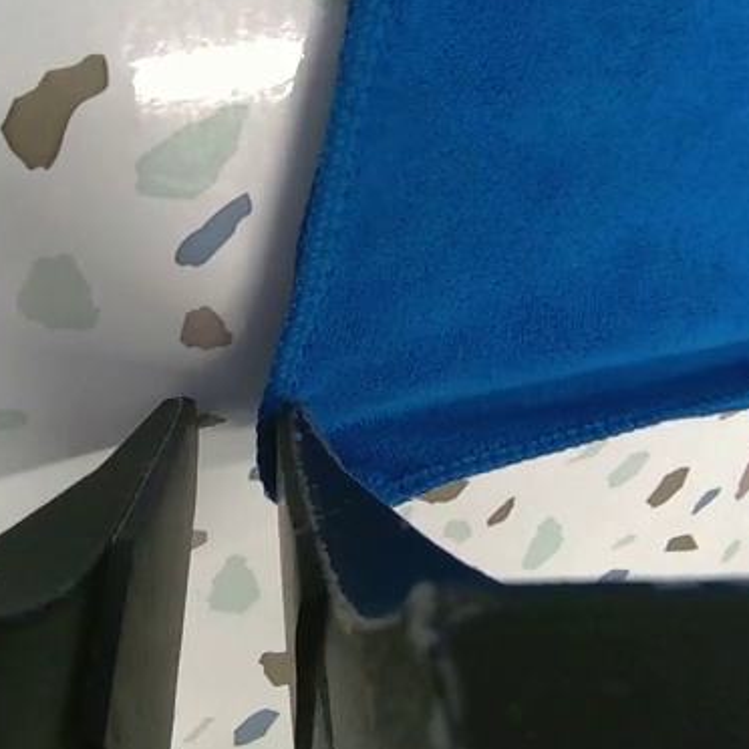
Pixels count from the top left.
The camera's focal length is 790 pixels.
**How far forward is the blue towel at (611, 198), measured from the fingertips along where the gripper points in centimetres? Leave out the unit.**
3.6

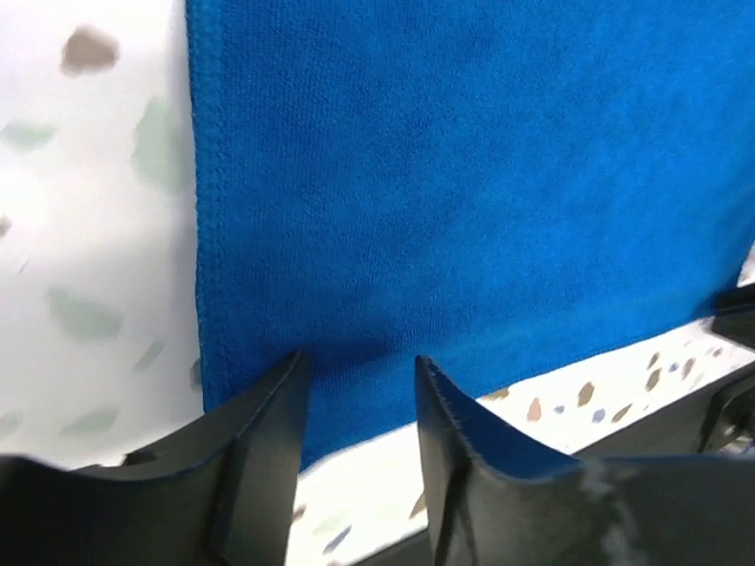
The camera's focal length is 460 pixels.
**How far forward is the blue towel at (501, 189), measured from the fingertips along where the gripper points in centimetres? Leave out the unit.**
4.7

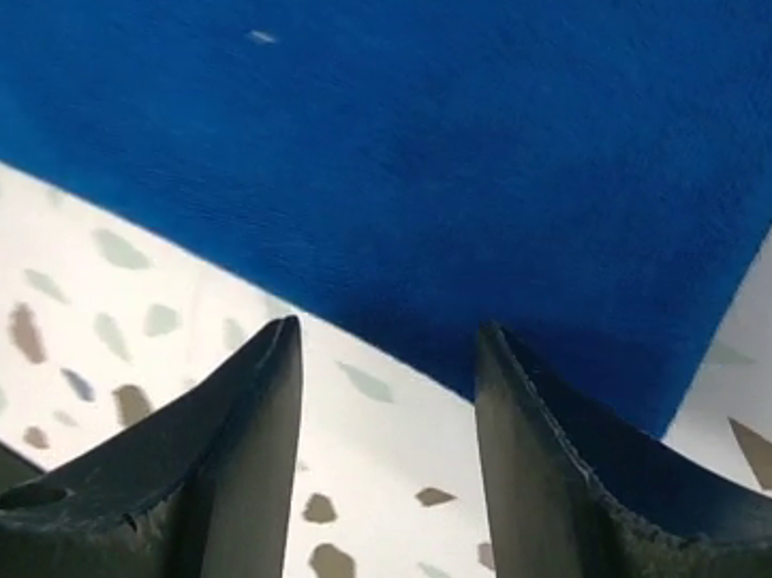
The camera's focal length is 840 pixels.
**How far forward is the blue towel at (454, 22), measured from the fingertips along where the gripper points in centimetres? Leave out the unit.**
3.7

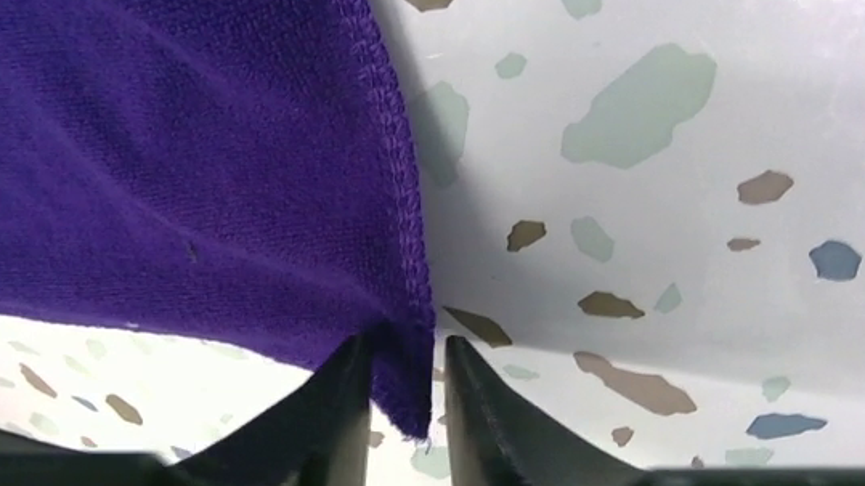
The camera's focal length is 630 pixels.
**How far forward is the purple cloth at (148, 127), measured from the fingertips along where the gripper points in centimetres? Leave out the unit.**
3.2

